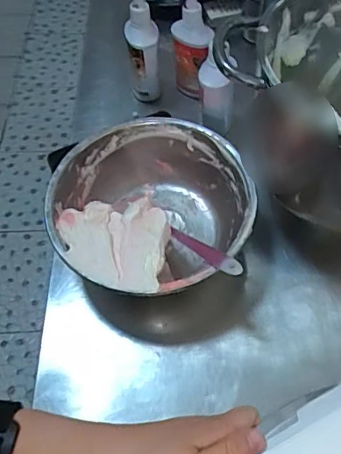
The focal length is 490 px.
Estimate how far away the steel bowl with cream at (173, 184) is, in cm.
54.1
